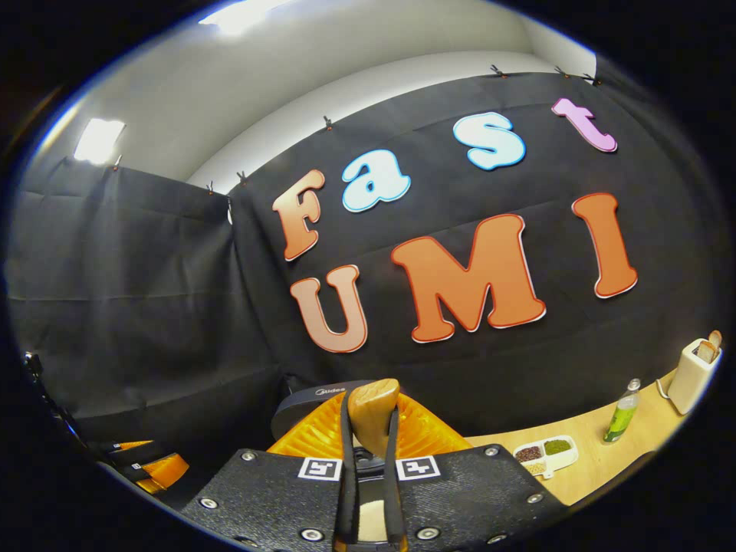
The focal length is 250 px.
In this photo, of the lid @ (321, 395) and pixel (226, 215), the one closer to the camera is the lid @ (321, 395).
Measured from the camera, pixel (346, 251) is 76 centimetres away.
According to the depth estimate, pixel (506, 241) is 54 centimetres from the camera.
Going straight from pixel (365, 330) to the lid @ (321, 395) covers 48 centimetres.
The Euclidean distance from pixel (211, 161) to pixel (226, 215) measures 69 centimetres.
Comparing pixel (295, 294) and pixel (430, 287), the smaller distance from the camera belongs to pixel (430, 287).
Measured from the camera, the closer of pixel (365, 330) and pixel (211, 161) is pixel (365, 330).
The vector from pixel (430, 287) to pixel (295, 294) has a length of 50 centimetres.
